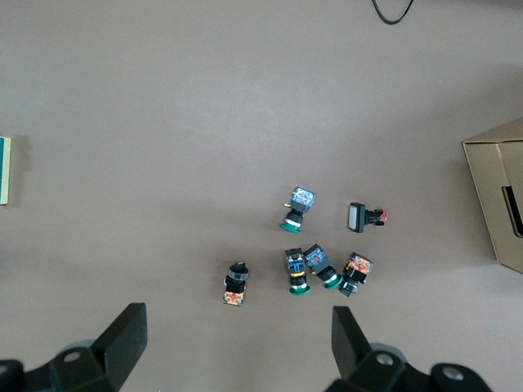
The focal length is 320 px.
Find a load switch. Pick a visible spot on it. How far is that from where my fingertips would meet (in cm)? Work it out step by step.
Where the fingertips would meet: at (242, 312), depth ≈ 16.4 cm
Load switch: at (4, 170), depth ≈ 55.5 cm
Forward = object depth - fingertip depth = 55.5 - 16.4 = 39.1 cm
Right of the fingertips ≈ -44.8 cm
Down from the fingertips ≈ -10.8 cm
Distance = sqrt(forward^2 + right^2 + down^2) = sqrt(39.1^2 + (-44.8)^2 + (-10.8)^2) = 60.4 cm
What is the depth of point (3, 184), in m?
0.558
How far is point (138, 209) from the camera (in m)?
0.578
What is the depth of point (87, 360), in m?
0.107
